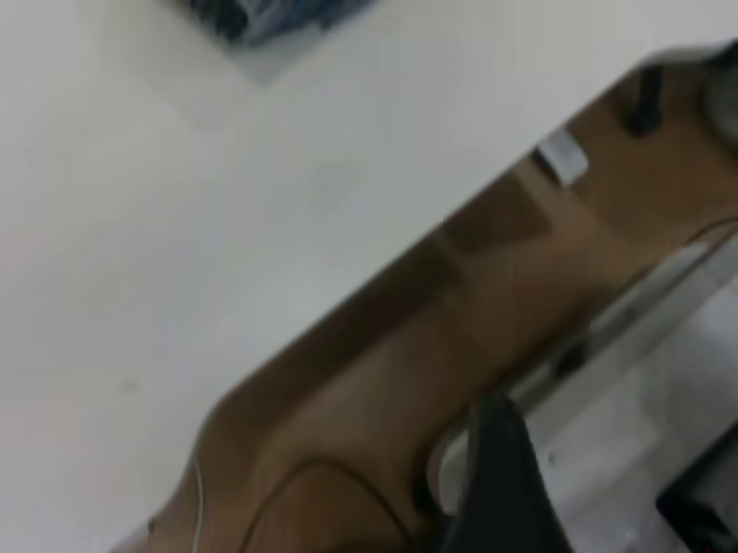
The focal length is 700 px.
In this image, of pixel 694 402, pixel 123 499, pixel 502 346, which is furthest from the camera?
pixel 502 346

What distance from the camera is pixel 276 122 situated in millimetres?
379

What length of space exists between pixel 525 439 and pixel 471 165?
0.292 meters

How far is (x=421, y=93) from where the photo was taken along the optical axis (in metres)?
0.395

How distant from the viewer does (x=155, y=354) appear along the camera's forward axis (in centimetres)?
34.2

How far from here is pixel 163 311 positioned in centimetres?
34.8

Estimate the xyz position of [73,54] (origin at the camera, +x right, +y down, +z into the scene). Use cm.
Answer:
(-15.9, -12.1, 37.5)

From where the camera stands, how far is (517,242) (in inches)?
38.59

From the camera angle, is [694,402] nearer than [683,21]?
No

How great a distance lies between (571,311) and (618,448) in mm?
348

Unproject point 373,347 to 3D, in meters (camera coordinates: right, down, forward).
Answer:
(-0.005, 0.082, 0.917)

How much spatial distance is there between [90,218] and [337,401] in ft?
1.889

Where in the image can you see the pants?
[260,15]

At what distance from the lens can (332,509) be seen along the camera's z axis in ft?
2.816

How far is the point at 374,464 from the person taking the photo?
87.6 centimetres

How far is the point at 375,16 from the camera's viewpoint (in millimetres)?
405

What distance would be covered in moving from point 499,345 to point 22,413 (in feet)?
2.259
